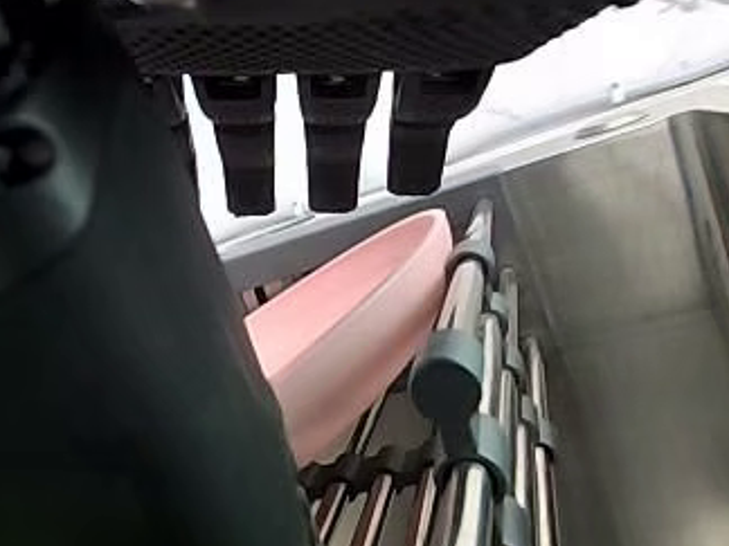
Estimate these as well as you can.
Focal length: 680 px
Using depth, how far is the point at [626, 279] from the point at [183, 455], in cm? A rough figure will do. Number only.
26
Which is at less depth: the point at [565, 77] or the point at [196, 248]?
point at [196, 248]
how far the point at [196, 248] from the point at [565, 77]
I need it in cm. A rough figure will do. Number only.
40
